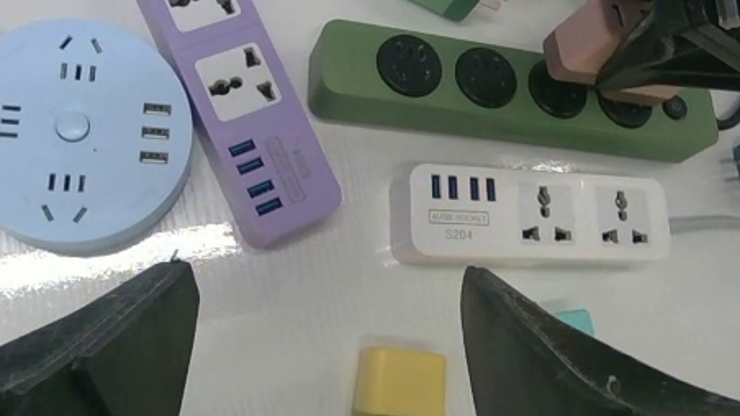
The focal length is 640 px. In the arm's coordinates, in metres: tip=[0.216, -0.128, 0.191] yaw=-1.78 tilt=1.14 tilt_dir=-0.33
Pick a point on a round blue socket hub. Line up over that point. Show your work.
Round blue socket hub: at (67, 133)
Where the gripper would land: (243, 316)
Gap right in the image ≈ -0.086 m
Gap up in the image ≈ 0.078 m
Image right, in the arm's axes = (cos(yaw), sin(yaw)) = (cos(-1.78), sin(-1.78)) = (-0.208, -0.978)
Image up, in the arm's axes = (-sin(yaw), cos(yaw)) = (0.978, -0.208)
Move = gap right · image right + gap up · image up = -0.086 · (-0.208, -0.978) + 0.078 · (0.978, -0.208) = (0.094, 0.068) m
Goal = tip + move = (0.216, -0.128) + (0.094, 0.068) = (0.310, -0.060) m
Length of the move = √(0.094² + 0.068²) = 0.116 m
Already lined up (within 0.02 m)? 0.116 ≥ 0.02, so no
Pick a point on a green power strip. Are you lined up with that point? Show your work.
Green power strip: at (383, 76)
Where the gripper would land: (243, 316)
Gap right in the image ≈ 0.064 m
Gap up in the image ≈ 0.124 m
Image right, in the arm's axes = (cos(yaw), sin(yaw)) = (cos(-1.78), sin(-1.78)) = (-0.208, -0.978)
Image up, in the arm's axes = (-sin(yaw), cos(yaw)) = (0.978, -0.208)
Move = gap right · image right + gap up · image up = 0.064 · (-0.208, -0.978) + 0.124 · (0.978, -0.208) = (0.108, -0.088) m
Goal = tip + move = (0.216, -0.128) + (0.108, -0.088) = (0.324, -0.216) m
Length of the move = √(0.108² + (-0.088)²) = 0.139 m
Lined up (within 0.02 m)? 0.139 ≥ 0.02, so no
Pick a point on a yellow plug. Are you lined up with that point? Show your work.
Yellow plug: at (398, 395)
Where the gripper would land: (243, 316)
Gap right in the image ≈ 0.073 m
Gap up in the image ≈ -0.038 m
Image right, in the arm's axes = (cos(yaw), sin(yaw)) = (cos(-1.78), sin(-1.78)) = (-0.208, -0.978)
Image up, in the arm's axes = (-sin(yaw), cos(yaw)) = (0.978, -0.208)
Move = gap right · image right + gap up · image up = 0.073 · (-0.208, -0.978) + (-0.038) · (0.978, -0.208) = (-0.052, -0.063) m
Goal = tip + move = (0.216, -0.128) + (-0.052, -0.063) = (0.164, -0.191) m
Length of the move = √((-0.052)² + (-0.063)²) = 0.082 m
Lined up (within 0.02 m)? 0.082 ≥ 0.02, so no
